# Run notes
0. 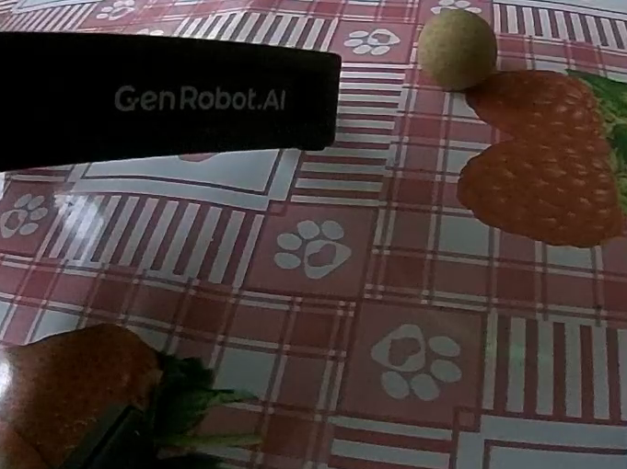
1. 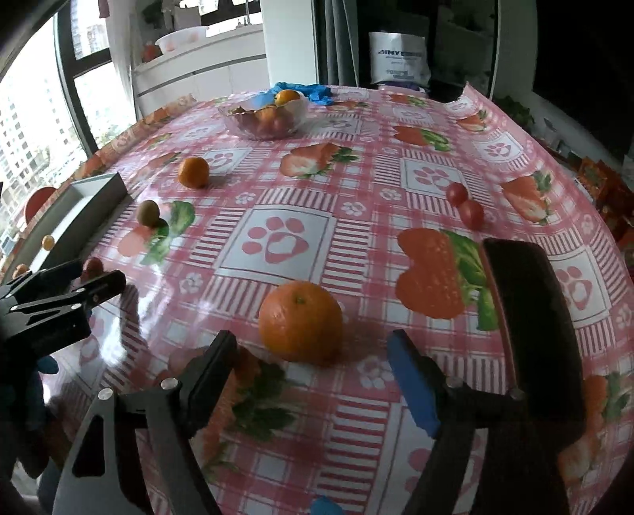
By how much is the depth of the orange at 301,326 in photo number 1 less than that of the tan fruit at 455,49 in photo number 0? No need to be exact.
6 cm.

